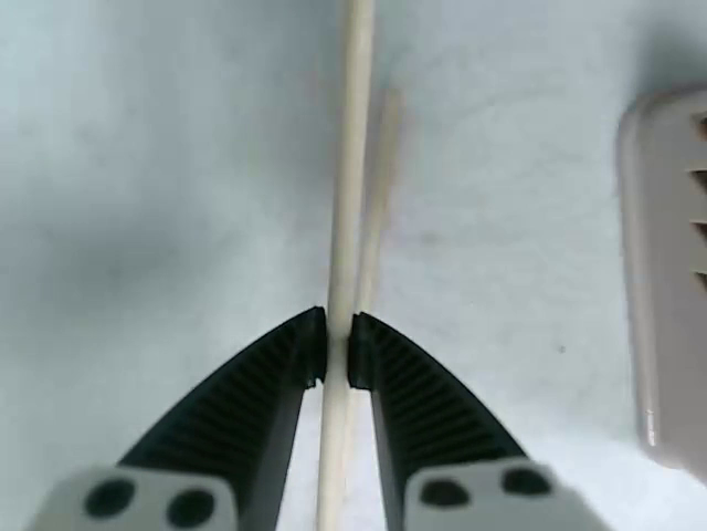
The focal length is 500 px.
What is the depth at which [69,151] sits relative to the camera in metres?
0.157

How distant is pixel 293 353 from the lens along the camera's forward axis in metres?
0.117

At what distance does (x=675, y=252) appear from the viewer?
0.168 metres

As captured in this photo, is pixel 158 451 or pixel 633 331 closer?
pixel 158 451

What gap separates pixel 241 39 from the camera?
0.158 m

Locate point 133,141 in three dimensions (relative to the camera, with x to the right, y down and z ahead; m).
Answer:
(-0.073, -0.040, 0.159)

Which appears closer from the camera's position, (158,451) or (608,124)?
(158,451)

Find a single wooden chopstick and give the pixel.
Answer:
(351, 166)

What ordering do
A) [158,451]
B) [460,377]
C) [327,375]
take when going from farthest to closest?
[460,377], [327,375], [158,451]

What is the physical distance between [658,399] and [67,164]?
0.223 metres

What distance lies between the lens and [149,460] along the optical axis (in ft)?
0.273

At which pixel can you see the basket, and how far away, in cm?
(668,278), 17.3 cm

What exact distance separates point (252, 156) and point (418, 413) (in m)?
0.103

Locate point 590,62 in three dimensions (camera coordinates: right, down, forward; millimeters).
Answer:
(79, -70, 173)

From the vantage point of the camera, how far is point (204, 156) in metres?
0.162

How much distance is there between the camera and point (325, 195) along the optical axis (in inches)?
6.61

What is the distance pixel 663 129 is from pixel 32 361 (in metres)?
0.225

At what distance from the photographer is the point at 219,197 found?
16.4cm

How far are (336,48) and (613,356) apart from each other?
14.9cm
